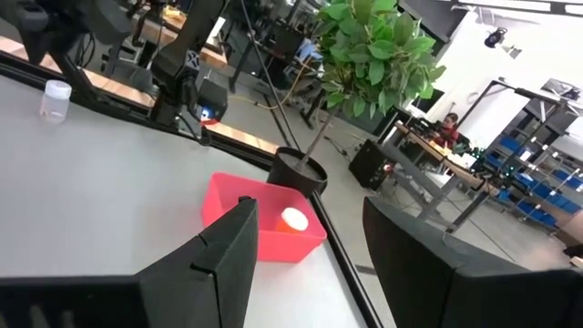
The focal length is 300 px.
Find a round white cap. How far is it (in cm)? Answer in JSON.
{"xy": [294, 218], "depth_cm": 47.1}
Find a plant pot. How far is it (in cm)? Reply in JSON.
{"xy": [308, 181], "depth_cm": 55.3}
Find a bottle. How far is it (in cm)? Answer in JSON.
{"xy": [57, 89], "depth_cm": 45.7}
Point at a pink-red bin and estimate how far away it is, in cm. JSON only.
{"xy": [284, 247], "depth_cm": 44.2}
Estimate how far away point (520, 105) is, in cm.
357.9
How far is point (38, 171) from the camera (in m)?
0.379
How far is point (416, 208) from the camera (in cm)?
355.9
